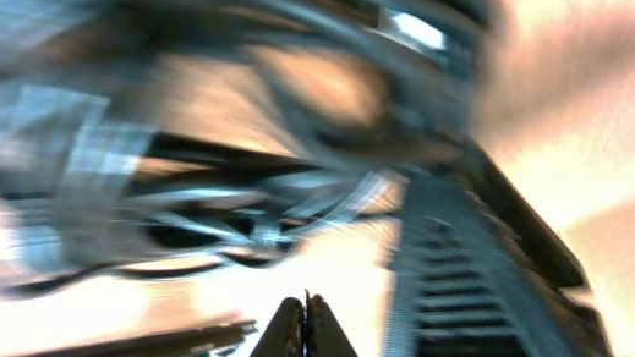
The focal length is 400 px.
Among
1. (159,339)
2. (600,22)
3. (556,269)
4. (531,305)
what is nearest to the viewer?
(531,305)

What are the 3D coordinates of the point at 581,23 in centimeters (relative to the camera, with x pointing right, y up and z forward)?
(8.1, 4.8, 12.3)

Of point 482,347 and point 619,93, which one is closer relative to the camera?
point 482,347

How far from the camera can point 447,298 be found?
113 millimetres

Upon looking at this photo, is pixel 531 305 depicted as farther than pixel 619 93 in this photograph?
No

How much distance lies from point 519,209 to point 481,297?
0.192ft

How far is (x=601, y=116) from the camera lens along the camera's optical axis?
220 millimetres

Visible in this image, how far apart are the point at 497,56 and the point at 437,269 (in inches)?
2.69

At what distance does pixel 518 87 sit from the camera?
0.491 feet

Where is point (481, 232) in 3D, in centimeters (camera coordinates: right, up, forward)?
(4.4, -1.4, 10.7)

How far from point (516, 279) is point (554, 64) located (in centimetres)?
8.4

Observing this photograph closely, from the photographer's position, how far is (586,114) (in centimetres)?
20.9

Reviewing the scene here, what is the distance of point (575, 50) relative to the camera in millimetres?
138

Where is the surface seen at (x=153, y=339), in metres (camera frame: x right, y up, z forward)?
(-0.175, -0.171, 0.417)

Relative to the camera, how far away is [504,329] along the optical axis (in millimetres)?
105

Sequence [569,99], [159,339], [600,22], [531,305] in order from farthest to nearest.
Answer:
[159,339] > [569,99] > [600,22] > [531,305]

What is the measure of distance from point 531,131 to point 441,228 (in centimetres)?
12.3

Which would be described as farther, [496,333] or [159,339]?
[159,339]

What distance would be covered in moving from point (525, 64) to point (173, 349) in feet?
1.491

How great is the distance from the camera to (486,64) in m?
0.126

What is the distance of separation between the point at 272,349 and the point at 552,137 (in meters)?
0.217

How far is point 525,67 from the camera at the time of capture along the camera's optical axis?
0.138 metres

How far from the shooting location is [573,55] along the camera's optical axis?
0.141 m
